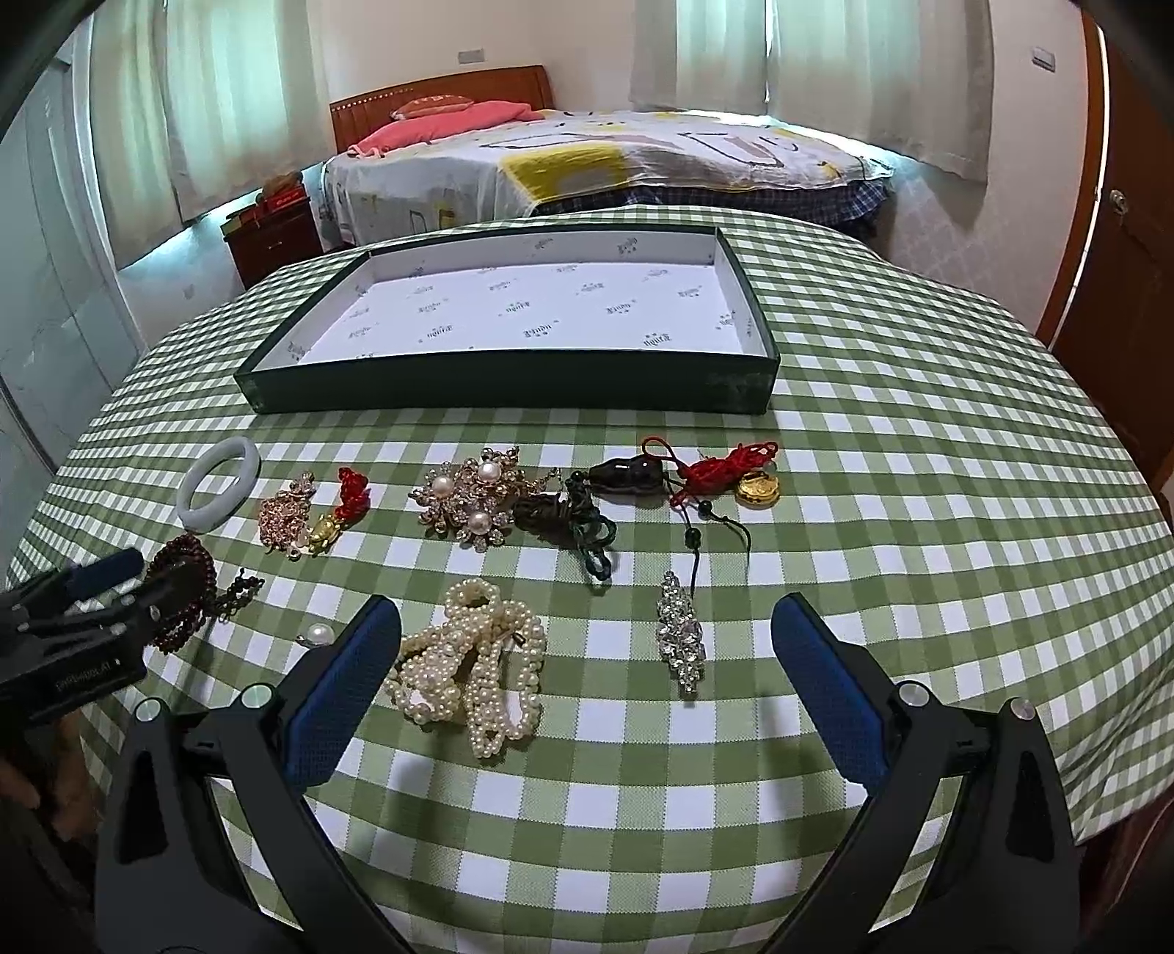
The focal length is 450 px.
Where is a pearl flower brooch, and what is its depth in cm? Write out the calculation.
Position in the image: (467, 498)
Opposite edges: (441, 535), (517, 447)
Size in pixels = √((517 − 441)² + (535 − 447)²) = 116 px
Physical size ≈ 4.9 cm
Depth = focal length × physical size / size in pixels = 450 × 4.9 / 116 = 19.0 cm
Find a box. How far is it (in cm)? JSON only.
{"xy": [544, 316], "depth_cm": 29.8}
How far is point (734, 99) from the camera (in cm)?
129.0
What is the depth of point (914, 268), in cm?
121.1
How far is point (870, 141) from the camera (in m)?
0.99
